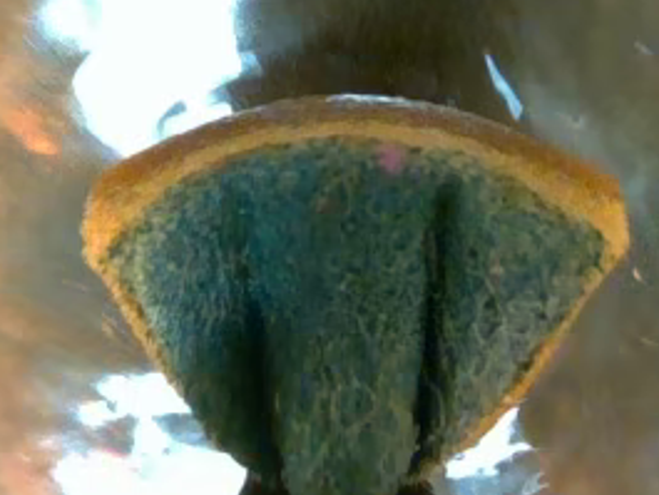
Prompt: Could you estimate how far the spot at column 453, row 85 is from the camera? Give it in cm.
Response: 13.4 centimetres

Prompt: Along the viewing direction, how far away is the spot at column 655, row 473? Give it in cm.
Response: 15.8 centimetres

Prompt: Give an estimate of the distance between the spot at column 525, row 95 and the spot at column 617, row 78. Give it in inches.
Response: 0.6 inches

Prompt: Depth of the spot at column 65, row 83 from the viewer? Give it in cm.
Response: 13.7 centimetres

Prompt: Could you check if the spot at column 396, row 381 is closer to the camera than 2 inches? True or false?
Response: False

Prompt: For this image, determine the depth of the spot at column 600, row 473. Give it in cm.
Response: 15.9 centimetres

